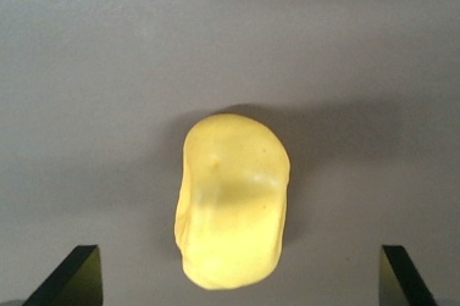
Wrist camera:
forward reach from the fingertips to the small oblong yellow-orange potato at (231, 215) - 60 millimetres.
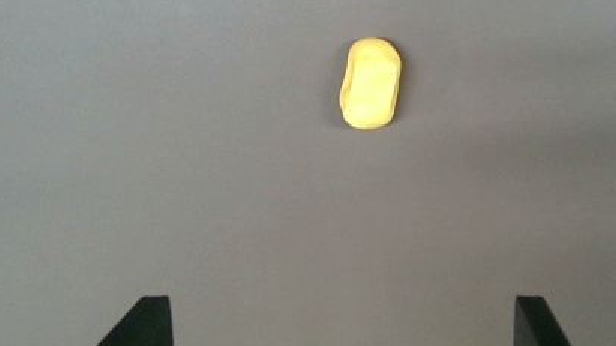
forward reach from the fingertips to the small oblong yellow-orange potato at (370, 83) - 425 millimetres.
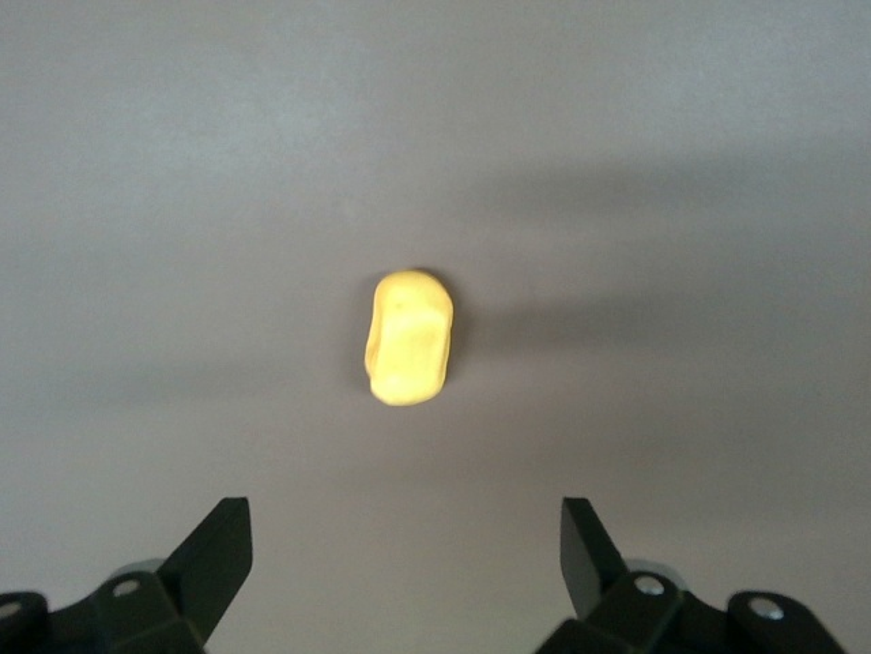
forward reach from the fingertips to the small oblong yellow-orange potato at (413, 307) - 192 millimetres.
